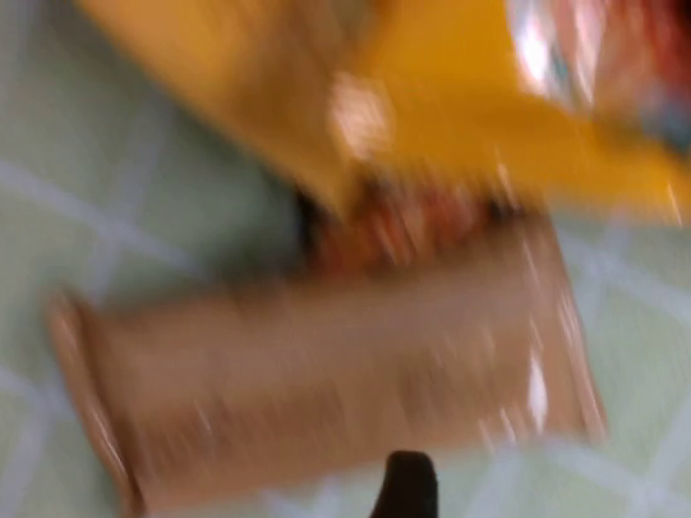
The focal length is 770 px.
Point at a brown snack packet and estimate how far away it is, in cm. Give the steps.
Pixel: (326, 376)
Opposite edges: (78, 412), (578, 320)
Size in pixels = √((578 − 78)² + (412 − 320)²) = 508 px
Real size ≈ 12.9 cm
Distance from the camera = focal length × real size / size in pixels = 770 × 12.9 / 508 = 19.6 cm
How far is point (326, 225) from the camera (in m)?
0.188
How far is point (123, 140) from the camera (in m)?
0.197
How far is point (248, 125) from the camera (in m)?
0.162
